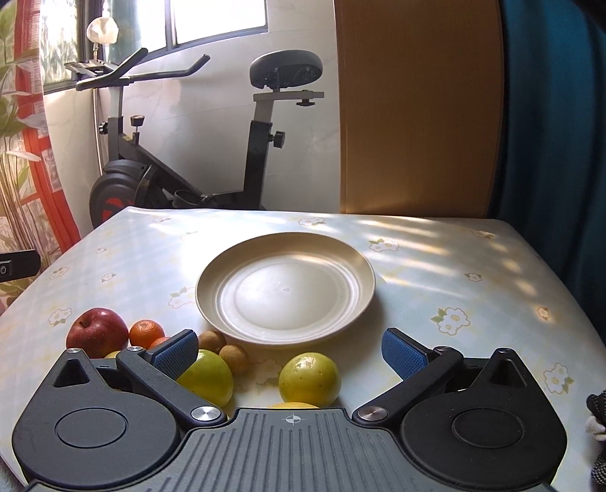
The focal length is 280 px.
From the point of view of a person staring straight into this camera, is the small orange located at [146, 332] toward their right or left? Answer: Right
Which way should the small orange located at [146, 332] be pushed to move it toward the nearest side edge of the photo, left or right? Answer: Left
